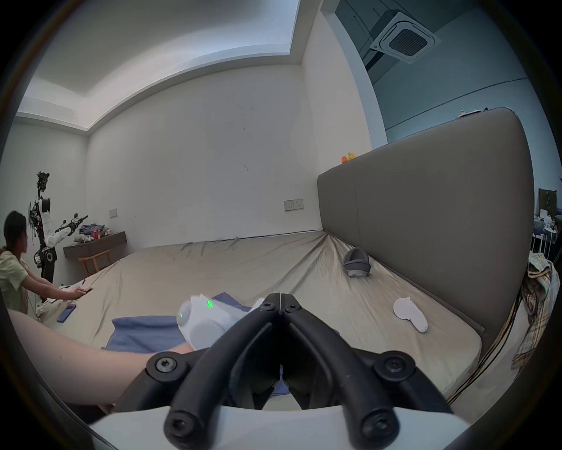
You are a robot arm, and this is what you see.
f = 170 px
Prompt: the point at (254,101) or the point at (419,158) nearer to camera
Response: The closer one is the point at (419,158).

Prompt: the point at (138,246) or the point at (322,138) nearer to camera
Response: The closer one is the point at (322,138).

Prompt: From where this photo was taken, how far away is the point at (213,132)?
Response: It's 1.37 meters away.

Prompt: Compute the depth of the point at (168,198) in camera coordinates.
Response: The camera is 1.43 meters from the point at (168,198).

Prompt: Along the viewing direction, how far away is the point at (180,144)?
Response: Around 1.35 meters.

